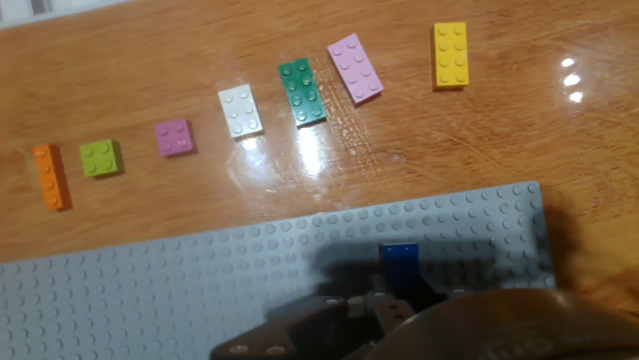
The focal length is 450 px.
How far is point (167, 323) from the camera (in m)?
0.225
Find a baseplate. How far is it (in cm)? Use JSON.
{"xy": [152, 299], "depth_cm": 22.5}
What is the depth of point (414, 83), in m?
0.237
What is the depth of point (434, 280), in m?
0.230
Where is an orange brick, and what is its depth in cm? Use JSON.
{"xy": [45, 151], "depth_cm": 22.2}
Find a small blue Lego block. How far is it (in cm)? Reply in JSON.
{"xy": [397, 254], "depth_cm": 19.6}
